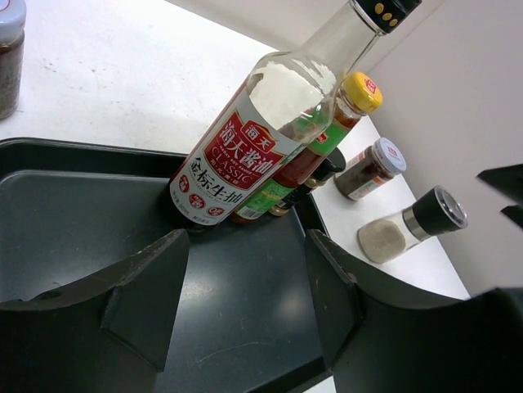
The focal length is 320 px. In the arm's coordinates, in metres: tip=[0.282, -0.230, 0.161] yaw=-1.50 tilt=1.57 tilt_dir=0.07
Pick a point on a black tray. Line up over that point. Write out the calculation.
Black tray: pixel (80, 210)
Going straight down, the gripper lands at: (137, 322)
Error right in the image ~ -0.068 m
Error up in the image ~ 0.076 m
Image right, in the arm's axes = (cos(yaw), sin(yaw)) = (cos(-1.50), sin(-1.50)) = (0.071, -0.997)
Image up, in the arm's axes = (-sin(yaw), cos(yaw)) = (0.997, 0.071)
Move = error right * image right + error up * image up = -0.068 * (0.071, -0.997) + 0.076 * (0.997, 0.071) = (0.071, 0.073) m
Target = tip + move = (0.282, -0.230) + (0.071, 0.073) = (0.353, -0.157) m
Distance to move = sqrt(0.071**2 + 0.073**2) = 0.102 m
Already lined up (within 0.02 m)? 0.102 >= 0.02, so no
